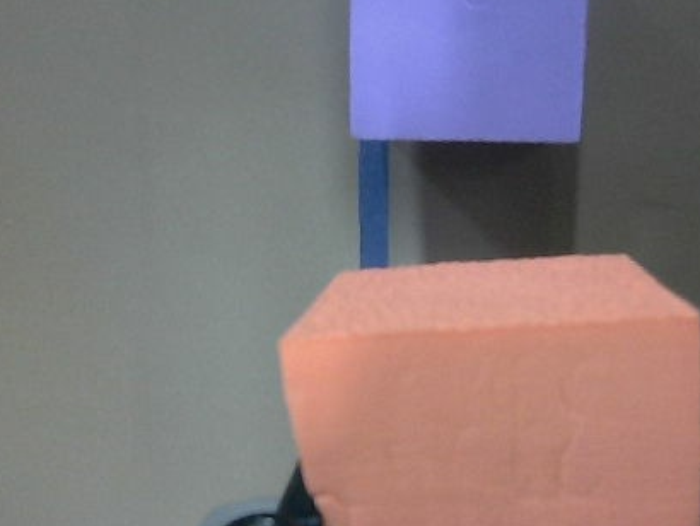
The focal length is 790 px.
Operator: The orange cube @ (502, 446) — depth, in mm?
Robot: 115 mm from the camera.
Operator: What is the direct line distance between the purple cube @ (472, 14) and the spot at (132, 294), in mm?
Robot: About 152 mm, straight-line.
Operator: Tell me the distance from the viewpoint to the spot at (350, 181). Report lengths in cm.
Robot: 26.3 cm or so.
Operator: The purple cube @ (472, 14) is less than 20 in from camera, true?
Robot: Yep
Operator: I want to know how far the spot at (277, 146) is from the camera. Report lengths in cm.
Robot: I'd estimate 26.4 cm.
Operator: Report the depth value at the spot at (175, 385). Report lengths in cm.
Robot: Maybe 28.3 cm.
